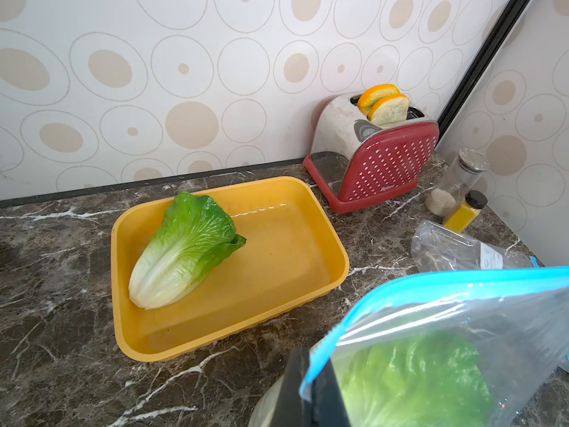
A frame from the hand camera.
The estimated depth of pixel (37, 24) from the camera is forty centimetres.
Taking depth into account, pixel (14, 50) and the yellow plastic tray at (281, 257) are forty-nine centimetres apart.
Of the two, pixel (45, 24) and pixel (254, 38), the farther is pixel (254, 38).
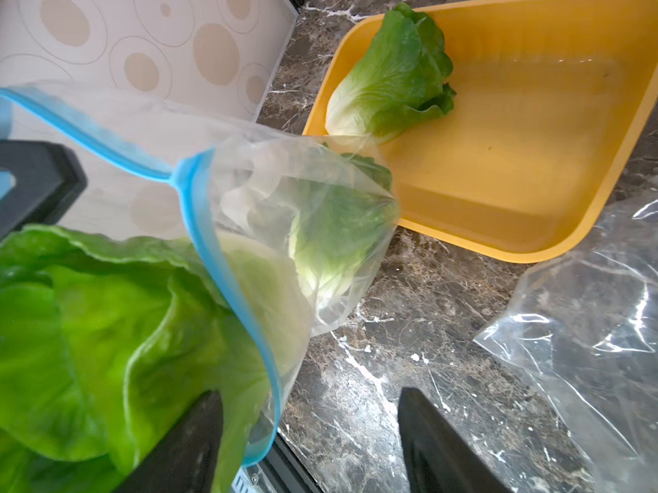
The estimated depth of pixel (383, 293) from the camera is forty centimetres.
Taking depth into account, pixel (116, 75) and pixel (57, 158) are fifty-two centimetres apart.
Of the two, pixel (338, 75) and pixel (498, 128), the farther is pixel (338, 75).
